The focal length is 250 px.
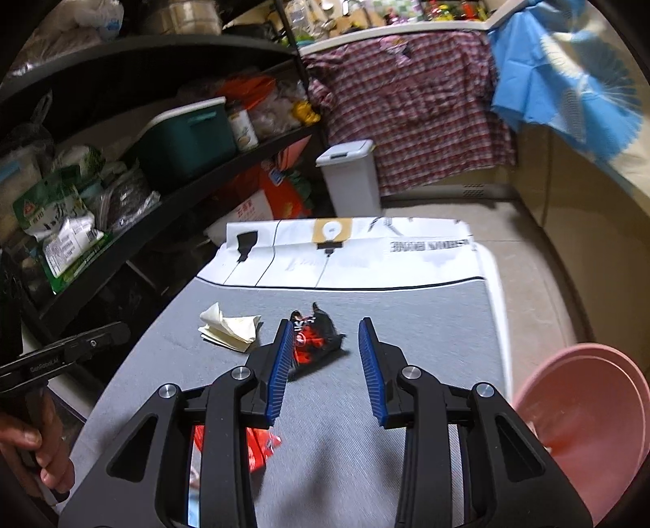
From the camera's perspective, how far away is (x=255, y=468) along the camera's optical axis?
0.144 m

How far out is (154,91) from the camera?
506mm

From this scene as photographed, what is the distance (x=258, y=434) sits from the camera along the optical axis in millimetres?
169

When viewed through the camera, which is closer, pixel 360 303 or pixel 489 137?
pixel 360 303

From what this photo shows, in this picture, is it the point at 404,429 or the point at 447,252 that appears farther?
the point at 447,252

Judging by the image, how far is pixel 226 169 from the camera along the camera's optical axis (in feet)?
1.677

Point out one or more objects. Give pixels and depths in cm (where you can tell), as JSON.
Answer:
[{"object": "pink bucket", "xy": [585, 414]}, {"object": "red wrapper", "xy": [260, 445], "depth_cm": 16.1}]

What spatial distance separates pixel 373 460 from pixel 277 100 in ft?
3.715

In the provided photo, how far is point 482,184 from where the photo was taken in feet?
3.071

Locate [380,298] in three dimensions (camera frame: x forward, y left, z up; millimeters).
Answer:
(268, -61, -35)

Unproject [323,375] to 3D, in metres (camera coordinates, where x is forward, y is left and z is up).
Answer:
(0.212, 0.001, -0.099)

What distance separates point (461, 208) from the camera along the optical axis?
96.9 centimetres

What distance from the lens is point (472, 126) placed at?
2.411 feet

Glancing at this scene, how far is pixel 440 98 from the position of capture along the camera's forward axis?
73.2 centimetres

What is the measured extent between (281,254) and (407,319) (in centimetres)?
23.0

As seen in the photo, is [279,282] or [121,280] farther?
[121,280]

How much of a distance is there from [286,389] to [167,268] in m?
0.495

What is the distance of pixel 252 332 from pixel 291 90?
103.5 cm
